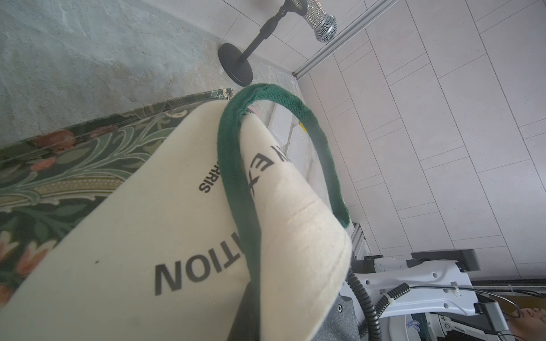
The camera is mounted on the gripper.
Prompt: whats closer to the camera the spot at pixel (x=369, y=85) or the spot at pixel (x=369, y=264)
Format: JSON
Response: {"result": "spot at pixel (x=369, y=264)"}

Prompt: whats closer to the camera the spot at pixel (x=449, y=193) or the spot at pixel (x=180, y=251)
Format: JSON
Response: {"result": "spot at pixel (x=180, y=251)"}

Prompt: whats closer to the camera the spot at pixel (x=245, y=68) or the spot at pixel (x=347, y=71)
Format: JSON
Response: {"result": "spot at pixel (x=245, y=68)"}

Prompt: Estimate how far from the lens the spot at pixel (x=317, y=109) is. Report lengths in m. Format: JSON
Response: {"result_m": 0.93}

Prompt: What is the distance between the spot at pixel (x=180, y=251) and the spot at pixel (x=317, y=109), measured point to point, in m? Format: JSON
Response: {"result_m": 0.93}

